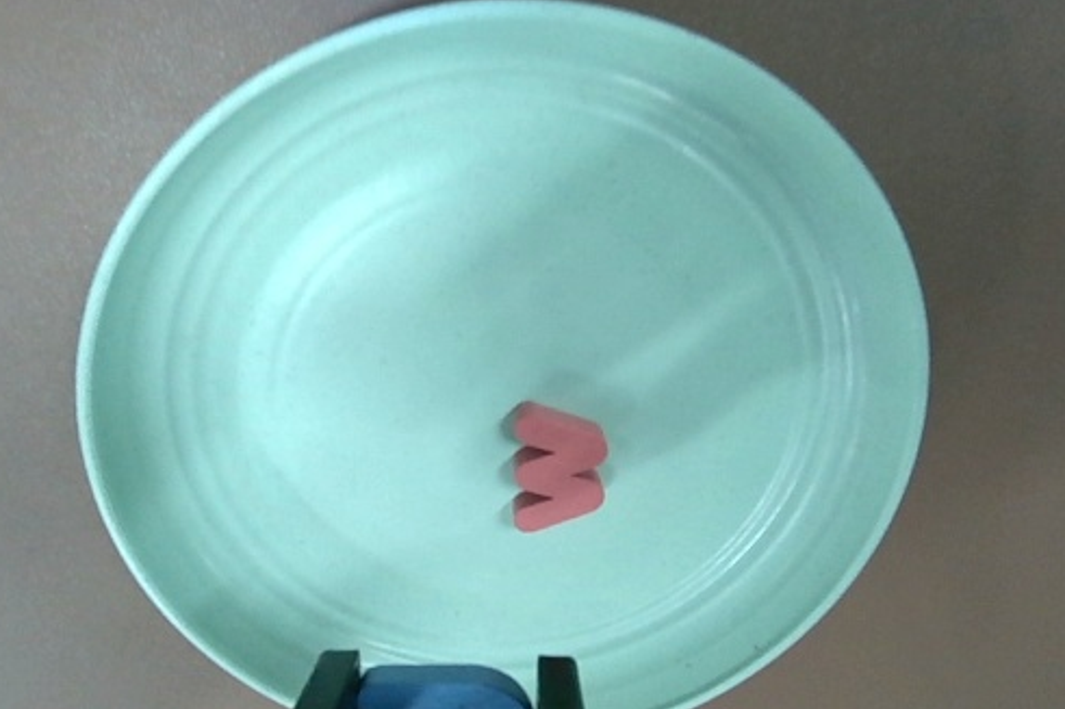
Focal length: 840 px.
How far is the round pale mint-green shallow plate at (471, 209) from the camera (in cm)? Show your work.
Real span ≈ 19.2 cm
Edge pixels: (84, 319), (924, 401)
Apparent span = √((924 − 84)² + (401 − 319)²) = 844 px
Depth = focal length × real span / apparent span = 840 × 19.2 / 844 = 19.1 cm
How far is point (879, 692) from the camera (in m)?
0.281
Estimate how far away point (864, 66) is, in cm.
19.0
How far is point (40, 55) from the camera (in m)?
0.180
